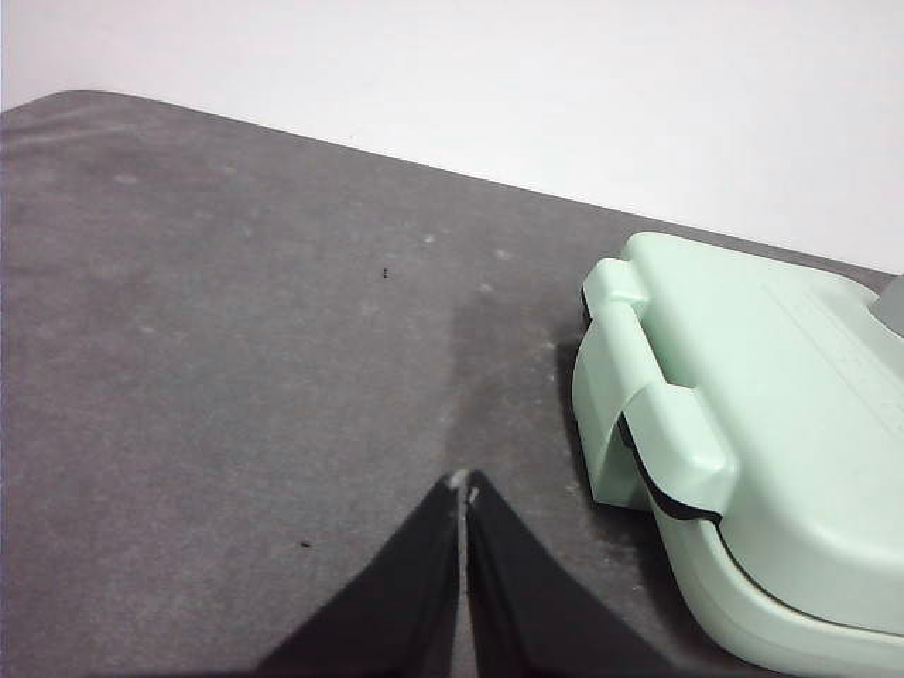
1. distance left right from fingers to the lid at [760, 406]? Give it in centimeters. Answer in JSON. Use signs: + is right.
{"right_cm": 11.5}
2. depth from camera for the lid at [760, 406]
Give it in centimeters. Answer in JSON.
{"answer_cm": 25.0}
